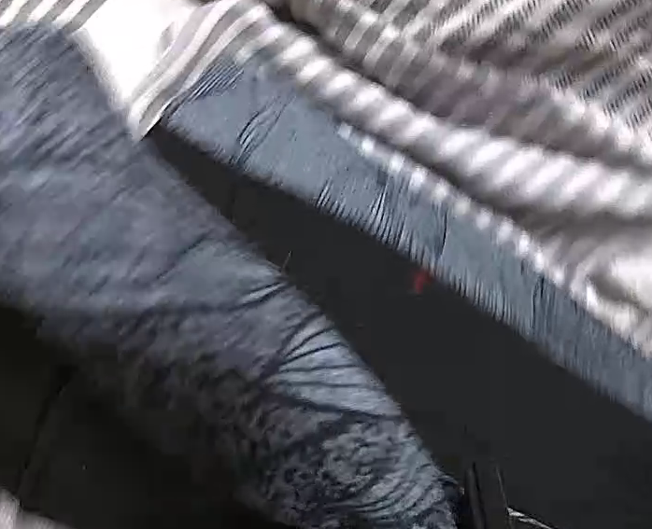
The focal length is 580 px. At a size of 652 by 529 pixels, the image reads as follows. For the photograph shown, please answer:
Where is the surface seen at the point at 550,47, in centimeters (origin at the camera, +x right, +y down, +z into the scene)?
(9.5, -9.9, 22.9)

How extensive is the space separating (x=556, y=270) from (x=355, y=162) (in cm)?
13.4

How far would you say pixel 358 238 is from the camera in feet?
0.829

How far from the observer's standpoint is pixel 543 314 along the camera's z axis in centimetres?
28.9

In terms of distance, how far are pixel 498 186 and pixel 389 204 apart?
0.060m

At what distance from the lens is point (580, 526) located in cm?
24.8

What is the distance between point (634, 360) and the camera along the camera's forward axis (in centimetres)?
31.1

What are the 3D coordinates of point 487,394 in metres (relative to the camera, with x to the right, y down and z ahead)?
(0.073, 0.059, 0.252)

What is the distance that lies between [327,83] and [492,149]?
0.088 meters

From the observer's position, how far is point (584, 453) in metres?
0.266

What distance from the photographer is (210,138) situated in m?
0.241

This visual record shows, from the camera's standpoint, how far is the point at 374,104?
27.4 centimetres

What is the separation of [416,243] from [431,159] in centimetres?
4.8

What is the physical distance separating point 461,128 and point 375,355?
0.123 metres

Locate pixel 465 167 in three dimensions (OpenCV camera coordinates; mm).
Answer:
(69, -49, 280)

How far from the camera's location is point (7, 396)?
6.81 inches

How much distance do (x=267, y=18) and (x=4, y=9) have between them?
0.462ft

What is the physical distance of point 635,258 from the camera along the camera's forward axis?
29.9 cm
